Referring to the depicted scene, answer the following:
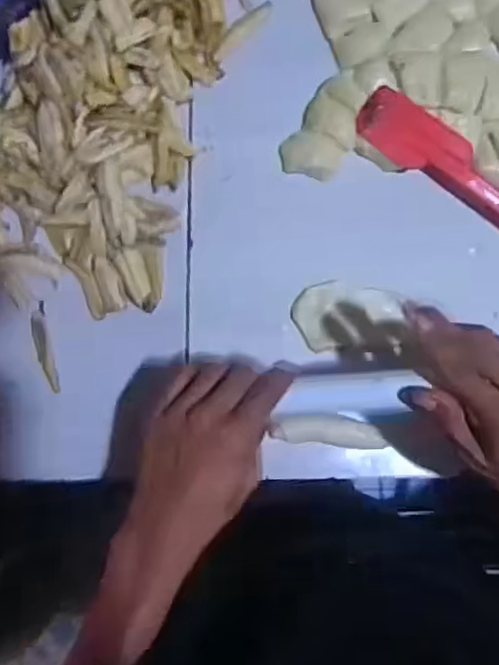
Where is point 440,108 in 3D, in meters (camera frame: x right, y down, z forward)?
(0.159, -0.187, 0.526)

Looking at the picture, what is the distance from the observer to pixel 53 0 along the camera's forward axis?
1.576ft

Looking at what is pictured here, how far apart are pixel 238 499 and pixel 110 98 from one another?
0.320 m

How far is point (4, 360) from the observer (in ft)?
1.686

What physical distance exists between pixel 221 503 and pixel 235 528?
0.355ft

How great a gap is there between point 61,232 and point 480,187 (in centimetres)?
34.5

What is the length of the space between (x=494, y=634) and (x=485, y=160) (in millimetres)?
365

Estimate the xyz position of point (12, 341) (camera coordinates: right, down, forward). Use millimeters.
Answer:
(-191, 7, 518)

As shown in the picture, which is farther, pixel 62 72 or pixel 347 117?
pixel 347 117

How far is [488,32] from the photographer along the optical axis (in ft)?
1.792

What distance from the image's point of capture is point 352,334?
0.529 m

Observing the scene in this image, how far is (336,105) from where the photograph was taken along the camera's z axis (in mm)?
528

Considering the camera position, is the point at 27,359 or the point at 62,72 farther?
the point at 27,359

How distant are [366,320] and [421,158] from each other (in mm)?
140

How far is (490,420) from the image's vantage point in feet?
1.313

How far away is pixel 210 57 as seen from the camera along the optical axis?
53.8 cm

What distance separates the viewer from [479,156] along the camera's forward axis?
53.5 cm

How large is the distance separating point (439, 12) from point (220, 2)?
0.189 meters

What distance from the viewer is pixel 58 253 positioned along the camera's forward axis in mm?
527

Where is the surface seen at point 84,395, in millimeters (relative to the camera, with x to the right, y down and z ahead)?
(-147, 56, 575)
